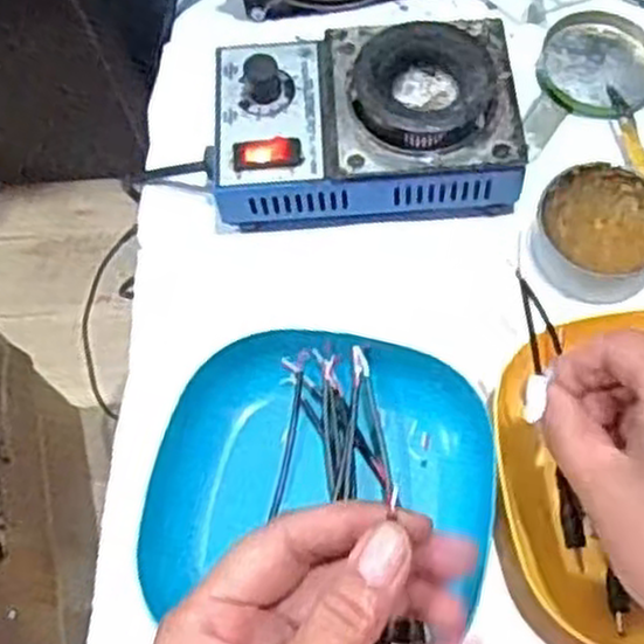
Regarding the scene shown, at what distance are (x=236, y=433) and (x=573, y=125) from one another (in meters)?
0.241

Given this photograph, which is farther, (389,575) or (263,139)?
(263,139)

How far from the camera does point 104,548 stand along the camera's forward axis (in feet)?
1.352

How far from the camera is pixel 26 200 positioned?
3.635 ft

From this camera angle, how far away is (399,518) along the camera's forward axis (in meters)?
0.286

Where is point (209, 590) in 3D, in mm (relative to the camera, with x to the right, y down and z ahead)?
(-33, 80, 287)

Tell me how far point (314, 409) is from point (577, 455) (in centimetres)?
13.6

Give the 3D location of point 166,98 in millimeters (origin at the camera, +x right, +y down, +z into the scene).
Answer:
(-87, -125, 513)

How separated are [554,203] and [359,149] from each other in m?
0.099

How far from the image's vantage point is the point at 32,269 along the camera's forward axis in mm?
1060

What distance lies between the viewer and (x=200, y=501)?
399 millimetres

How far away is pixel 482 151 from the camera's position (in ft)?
1.414

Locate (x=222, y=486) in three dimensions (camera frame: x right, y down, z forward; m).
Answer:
(-0.042, 0.070, 0.405)

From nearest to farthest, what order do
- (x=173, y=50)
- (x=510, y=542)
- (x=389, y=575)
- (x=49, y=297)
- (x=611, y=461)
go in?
(x=389, y=575), (x=611, y=461), (x=510, y=542), (x=173, y=50), (x=49, y=297)

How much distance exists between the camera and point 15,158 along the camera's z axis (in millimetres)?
1075

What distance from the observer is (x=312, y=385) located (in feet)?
1.380

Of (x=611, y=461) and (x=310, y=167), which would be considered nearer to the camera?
(x=611, y=461)

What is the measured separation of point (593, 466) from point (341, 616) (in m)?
0.105

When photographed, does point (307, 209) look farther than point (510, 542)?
Yes

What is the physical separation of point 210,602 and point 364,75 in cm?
25.8

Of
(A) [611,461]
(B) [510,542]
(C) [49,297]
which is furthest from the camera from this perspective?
(C) [49,297]

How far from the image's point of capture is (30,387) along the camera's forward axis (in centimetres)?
84.9

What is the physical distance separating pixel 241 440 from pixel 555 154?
221 mm
